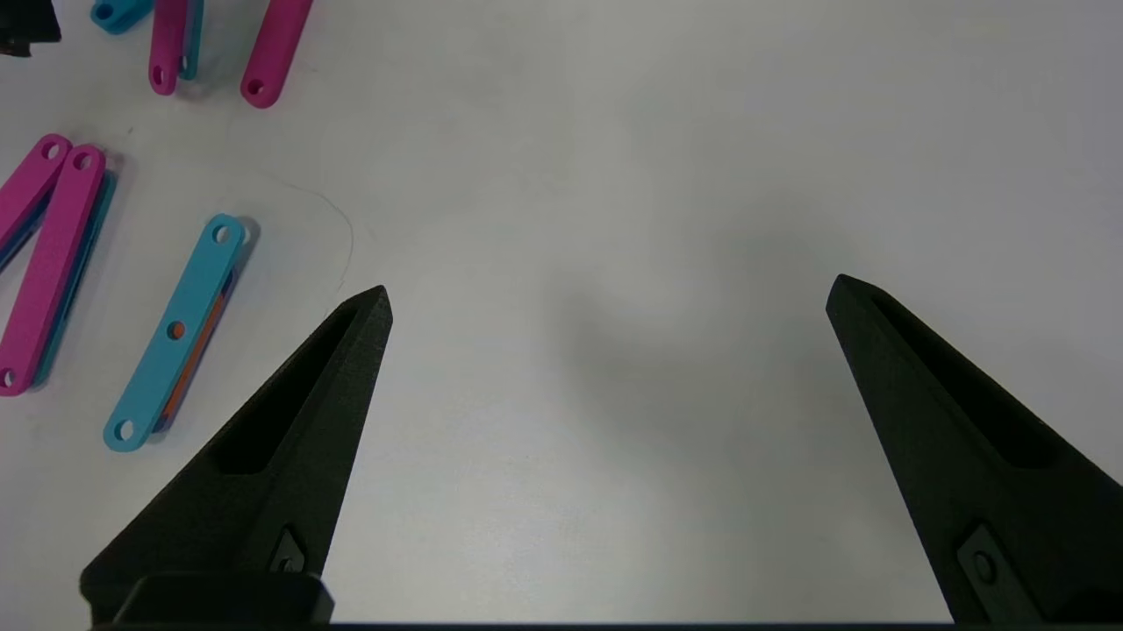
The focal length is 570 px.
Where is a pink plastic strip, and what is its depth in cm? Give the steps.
Pixel: (83, 163)
Edge pixels: (4, 396), (92, 146)
Size in the image = sqrt((92 - 4)**2 + (396 - 146)**2) = 265 px
Actual size ~ 12.9 cm
Depth = focal length * actual size / size in the image = 570 * 12.9 / 265 = 27.7 cm
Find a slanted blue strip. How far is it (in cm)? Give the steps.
Pixel: (134, 419)
Edge pixels: (118, 451), (235, 219)
Size in the image = sqrt((235 - 118)**2 + (451 - 219)**2) = 260 px
Actual size ~ 11.7 cm
Depth = focal length * actual size / size in the image = 570 * 11.7 / 260 = 25.6 cm
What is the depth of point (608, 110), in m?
0.278
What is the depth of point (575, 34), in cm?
28.7
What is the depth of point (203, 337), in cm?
27.1
